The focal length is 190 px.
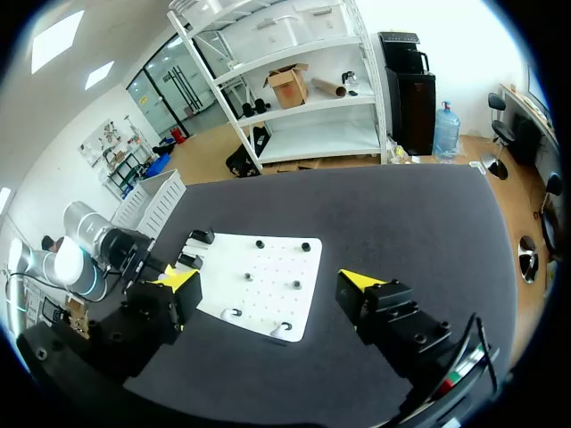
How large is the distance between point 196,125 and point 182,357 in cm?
440.3

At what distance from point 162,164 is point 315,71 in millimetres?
3402

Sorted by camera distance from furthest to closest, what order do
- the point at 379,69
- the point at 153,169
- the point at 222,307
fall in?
the point at 153,169
the point at 379,69
the point at 222,307

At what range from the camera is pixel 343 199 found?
32.6cm

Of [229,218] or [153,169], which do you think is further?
[153,169]

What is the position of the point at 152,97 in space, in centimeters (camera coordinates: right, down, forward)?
(-288.6, -261.0, 318.6)

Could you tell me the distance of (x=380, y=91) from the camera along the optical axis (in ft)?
2.86

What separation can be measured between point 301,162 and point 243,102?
237.0 centimetres

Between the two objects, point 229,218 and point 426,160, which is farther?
point 426,160

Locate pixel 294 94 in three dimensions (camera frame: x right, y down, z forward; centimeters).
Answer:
(13.6, -75.5, 109.3)

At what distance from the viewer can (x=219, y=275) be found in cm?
31.2

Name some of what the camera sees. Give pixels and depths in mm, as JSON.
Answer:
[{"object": "board", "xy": [264, 295], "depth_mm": 259}]

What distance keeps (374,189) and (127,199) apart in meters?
0.87

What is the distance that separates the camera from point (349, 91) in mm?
1036

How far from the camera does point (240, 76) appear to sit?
145.7cm

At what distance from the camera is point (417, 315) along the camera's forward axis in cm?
4.9

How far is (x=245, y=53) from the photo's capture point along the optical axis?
4.077 feet

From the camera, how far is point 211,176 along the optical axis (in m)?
2.18
